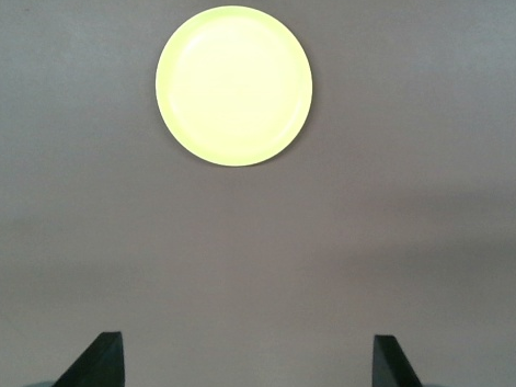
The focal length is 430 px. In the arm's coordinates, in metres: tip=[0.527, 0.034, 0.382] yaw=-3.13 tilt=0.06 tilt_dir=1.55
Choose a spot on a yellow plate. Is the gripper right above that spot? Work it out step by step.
Yellow plate: at (236, 84)
Spot straight below the gripper: (270, 185)
Gap right in the image ≈ -0.039 m
Gap up in the image ≈ 0.124 m
Image right, in the arm's axes = (cos(yaw), sin(yaw)) = (cos(-3.13), sin(-3.13)) = (-1.000, -0.012)
Image up, in the arm's axes = (-sin(yaw), cos(yaw)) = (0.012, -1.000)
Move = gap right · image right + gap up · image up = -0.039 · (-1.000, -0.012) + 0.124 · (0.012, -1.000) = (0.040, -0.124) m
Target = tip + move = (0.527, 0.034) + (0.040, -0.124) = (0.567, -0.090) m
Distance to move = √(0.040² + (-0.124)²) = 0.130 m
Lined up (within 0.02 m)? 0.130 ≥ 0.02, so no
